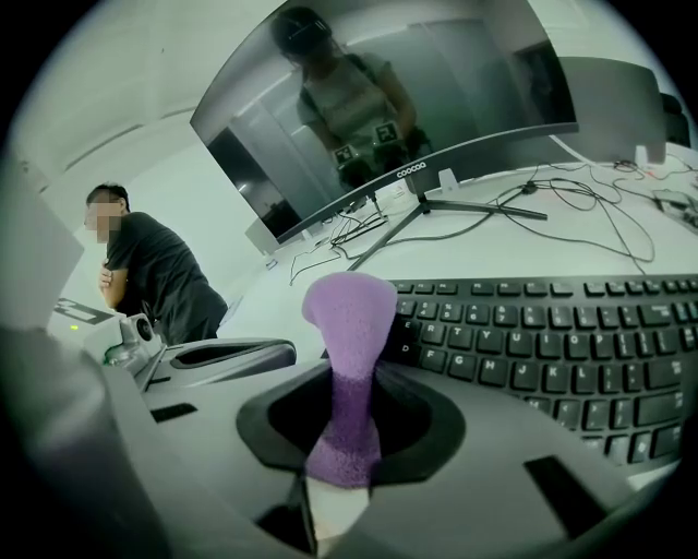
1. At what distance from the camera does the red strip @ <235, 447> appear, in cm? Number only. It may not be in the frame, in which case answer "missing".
missing
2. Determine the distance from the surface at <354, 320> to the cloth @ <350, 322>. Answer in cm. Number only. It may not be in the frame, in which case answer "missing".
0.3
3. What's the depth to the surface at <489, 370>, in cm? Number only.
7.1
